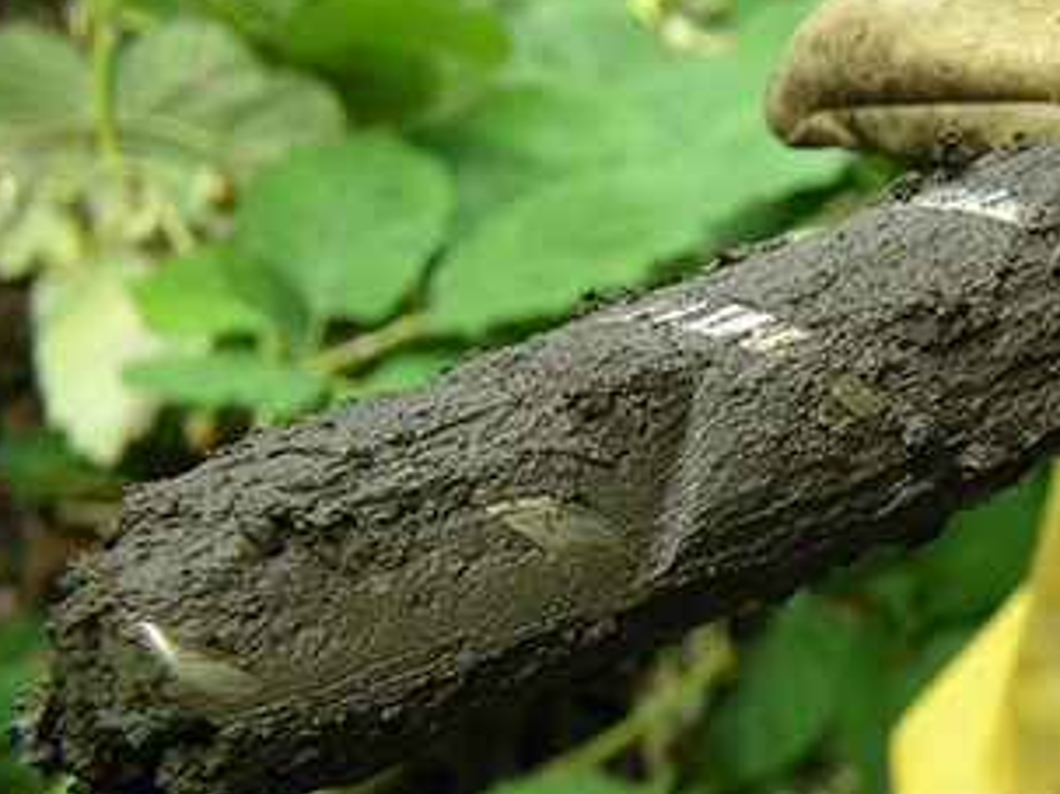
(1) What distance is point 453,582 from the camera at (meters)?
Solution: 0.298 meters.
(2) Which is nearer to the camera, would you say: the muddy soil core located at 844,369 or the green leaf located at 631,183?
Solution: The muddy soil core.
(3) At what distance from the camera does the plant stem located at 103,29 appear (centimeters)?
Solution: 57.8 centimeters.
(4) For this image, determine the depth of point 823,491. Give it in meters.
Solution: 0.313 meters.
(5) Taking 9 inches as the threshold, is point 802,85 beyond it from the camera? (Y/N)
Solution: Y.
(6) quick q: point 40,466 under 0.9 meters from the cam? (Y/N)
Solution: Y.
